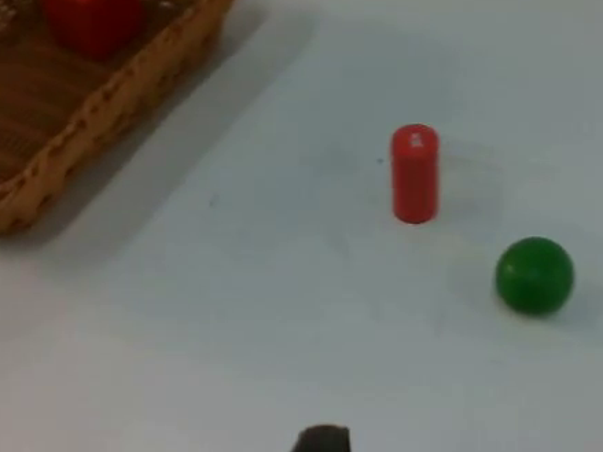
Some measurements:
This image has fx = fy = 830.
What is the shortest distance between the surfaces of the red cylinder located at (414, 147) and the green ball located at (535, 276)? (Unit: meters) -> 0.066
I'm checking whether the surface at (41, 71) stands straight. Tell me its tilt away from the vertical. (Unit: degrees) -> 89
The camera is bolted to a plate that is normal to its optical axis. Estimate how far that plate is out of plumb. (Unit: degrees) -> 47
